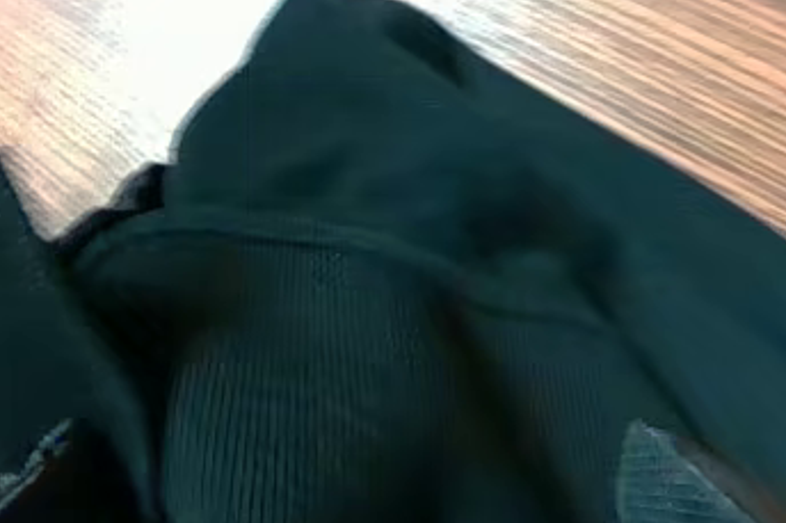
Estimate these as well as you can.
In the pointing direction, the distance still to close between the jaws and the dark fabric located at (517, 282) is 7.3 cm.
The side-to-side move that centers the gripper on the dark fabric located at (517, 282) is 3.2 cm right.
